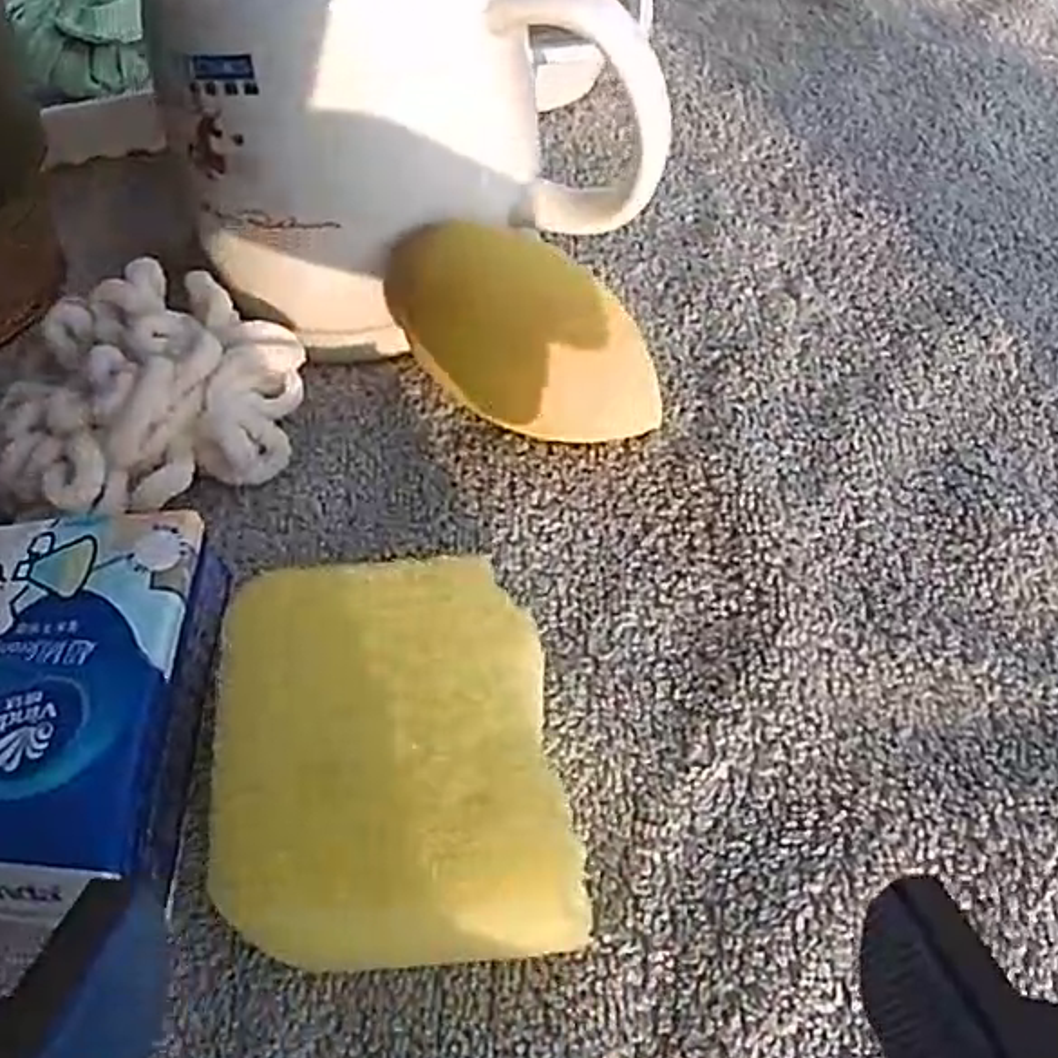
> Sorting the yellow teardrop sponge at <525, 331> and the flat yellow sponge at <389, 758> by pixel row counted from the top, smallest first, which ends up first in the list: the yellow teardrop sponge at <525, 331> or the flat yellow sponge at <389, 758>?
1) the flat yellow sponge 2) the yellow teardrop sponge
2
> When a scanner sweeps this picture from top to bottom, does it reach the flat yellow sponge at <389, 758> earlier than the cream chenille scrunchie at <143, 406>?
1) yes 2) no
2
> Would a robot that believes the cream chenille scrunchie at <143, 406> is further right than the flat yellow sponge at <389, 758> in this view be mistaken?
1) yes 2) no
1
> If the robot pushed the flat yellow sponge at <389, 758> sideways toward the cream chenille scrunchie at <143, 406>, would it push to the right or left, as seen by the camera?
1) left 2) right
1
